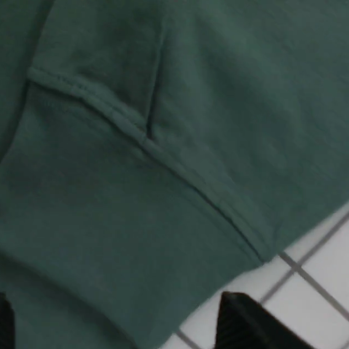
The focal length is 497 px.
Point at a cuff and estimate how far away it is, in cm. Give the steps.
Pixel: (92, 242)
Edges: (6, 154), (214, 292)
Size in pixels = √((214 - 6)² + (292 - 154)²) = 250 px
Real size ≈ 9.4 cm
Distance from the camera = focal length × real size / size in pixels = 497 × 9.4 / 250 = 18.7 cm
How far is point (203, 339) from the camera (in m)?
0.207
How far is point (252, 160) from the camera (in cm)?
18.4
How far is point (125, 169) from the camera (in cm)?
17.8
